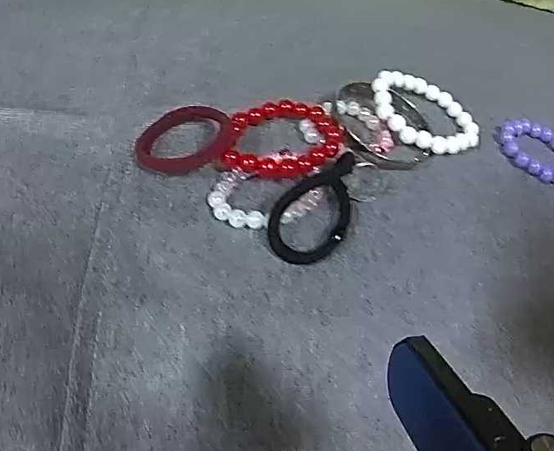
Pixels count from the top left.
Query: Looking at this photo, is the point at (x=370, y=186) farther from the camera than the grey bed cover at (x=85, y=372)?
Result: Yes.
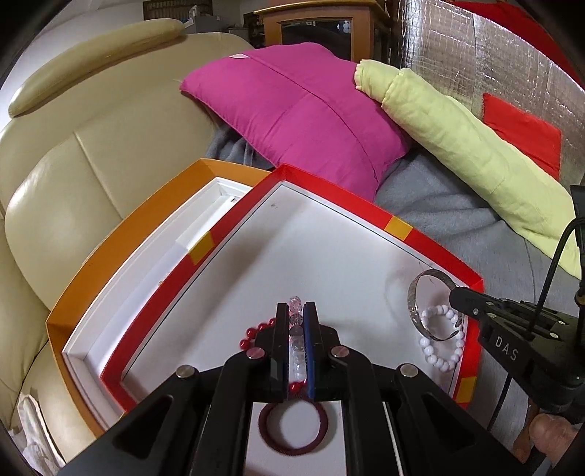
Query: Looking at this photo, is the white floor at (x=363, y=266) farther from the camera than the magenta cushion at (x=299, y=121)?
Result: No.
